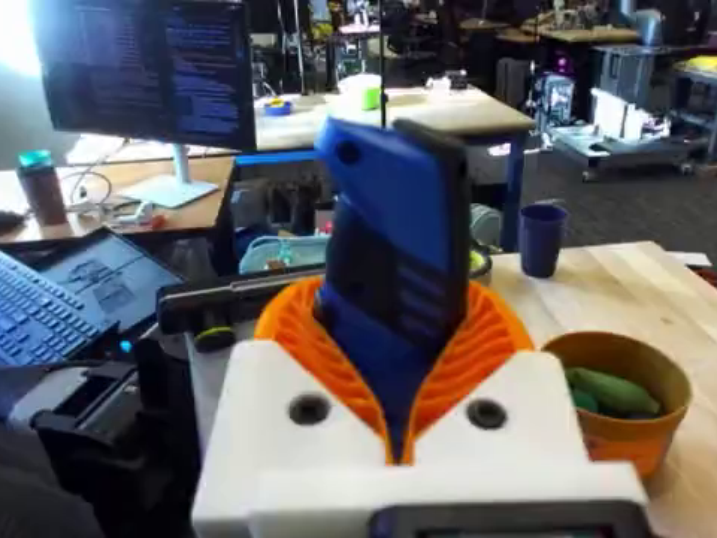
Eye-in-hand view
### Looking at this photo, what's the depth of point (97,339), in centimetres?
83.4 cm

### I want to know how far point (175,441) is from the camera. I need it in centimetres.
36.5 cm

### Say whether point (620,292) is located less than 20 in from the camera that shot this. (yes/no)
No

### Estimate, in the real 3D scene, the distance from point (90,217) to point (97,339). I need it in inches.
36.1 in

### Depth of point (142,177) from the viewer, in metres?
1.898 m

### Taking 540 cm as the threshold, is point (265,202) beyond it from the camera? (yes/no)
No

